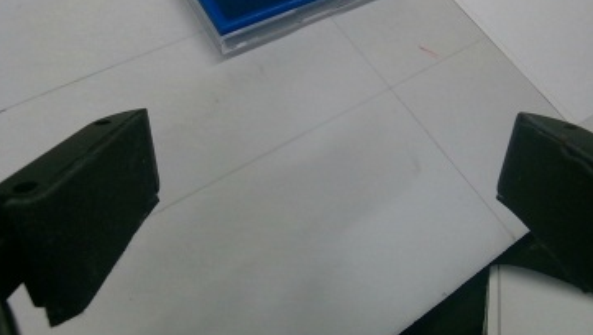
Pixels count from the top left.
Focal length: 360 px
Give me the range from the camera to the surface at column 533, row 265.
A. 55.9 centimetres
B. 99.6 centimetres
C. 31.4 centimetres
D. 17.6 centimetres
D.
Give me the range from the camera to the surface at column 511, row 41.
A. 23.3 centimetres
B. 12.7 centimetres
A.
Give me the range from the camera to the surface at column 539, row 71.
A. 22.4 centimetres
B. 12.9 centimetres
A.
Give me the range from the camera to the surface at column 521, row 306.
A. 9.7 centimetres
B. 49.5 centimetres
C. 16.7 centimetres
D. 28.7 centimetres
C.
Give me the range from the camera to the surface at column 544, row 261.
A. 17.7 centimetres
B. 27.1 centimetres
A.
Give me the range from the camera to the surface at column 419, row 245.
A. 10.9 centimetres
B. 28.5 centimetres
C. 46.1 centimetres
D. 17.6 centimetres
D.
